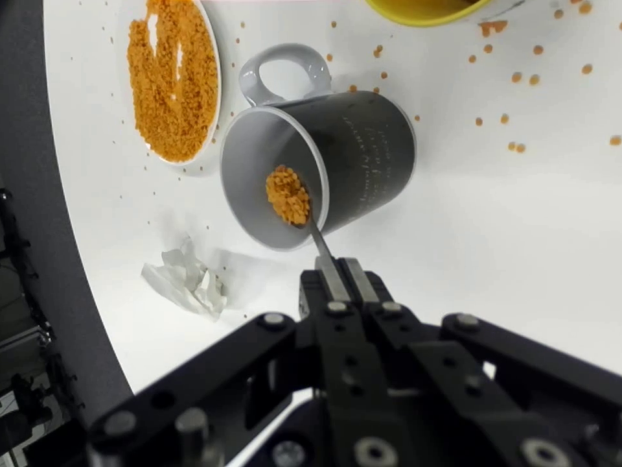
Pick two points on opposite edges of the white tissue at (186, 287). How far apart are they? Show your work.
Actual size ≈ 5.9 cm
Edge pixels: (170, 300), (210, 270)
Size in the image = √((210 − 170)² + (300 − 270)²) = 50 px
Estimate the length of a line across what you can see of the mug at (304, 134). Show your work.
Actual size ≈ 11.8 cm
Edge pixels: (262, 52), (349, 221)
Size in the image = √((349 − 262)² + (221 − 52)²) = 190 px
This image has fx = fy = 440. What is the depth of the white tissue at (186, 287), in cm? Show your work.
Distance from the camera = focal length × actual size / size in the image = 440 × 5.9 / 50 = 51.9 cm
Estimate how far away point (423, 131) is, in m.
0.288
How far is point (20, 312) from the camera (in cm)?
457.5
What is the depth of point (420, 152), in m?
0.294
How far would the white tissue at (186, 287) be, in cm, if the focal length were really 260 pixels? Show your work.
Distance from the camera = focal length × actual size / size in the image = 260 × 5.9 / 50 = 30.7 cm
